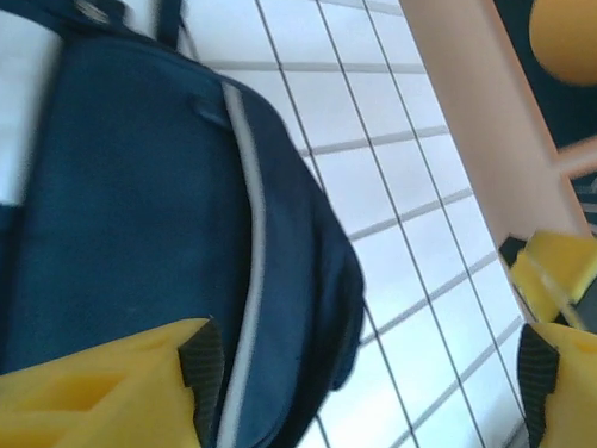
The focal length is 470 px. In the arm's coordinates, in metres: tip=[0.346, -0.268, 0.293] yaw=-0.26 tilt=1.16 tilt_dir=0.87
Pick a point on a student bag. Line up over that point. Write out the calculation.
Student bag: at (126, 194)
Spot straight below the gripper: (21, 401)
Error right in the picture ≈ -0.001 m
Error up in the picture ≈ 0.099 m
Picture right, in the arm's axes = (cos(yaw), sin(yaw)) = (cos(-0.26), sin(-0.26)) = (0.966, -0.257)
Picture up, in the arm's axes = (-sin(yaw), cos(yaw)) = (0.257, 0.966)
Move = error right × picture right + error up × picture up = -0.001 × (0.966, -0.257) + 0.099 × (0.257, 0.966) = (0.024, 0.096) m
Goal = tip + move = (0.346, -0.268) + (0.024, 0.096) = (0.370, -0.172) m
Length of the move = √(0.024² + 0.096²) = 0.099 m
Lined up already (within 0.02 m)? 0.099 ≥ 0.02, so no
